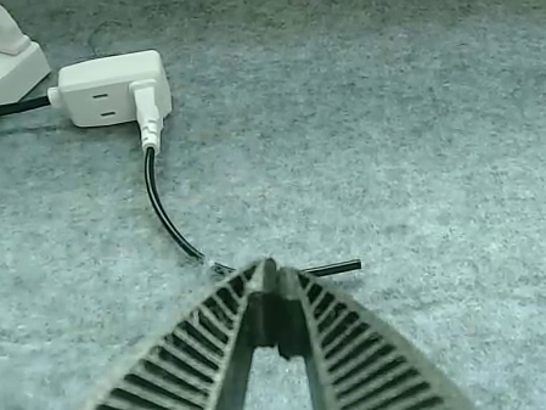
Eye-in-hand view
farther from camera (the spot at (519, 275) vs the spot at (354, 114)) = spot at (354, 114)
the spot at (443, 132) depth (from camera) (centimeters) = 27.3
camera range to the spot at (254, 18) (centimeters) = 35.2
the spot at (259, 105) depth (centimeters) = 29.5
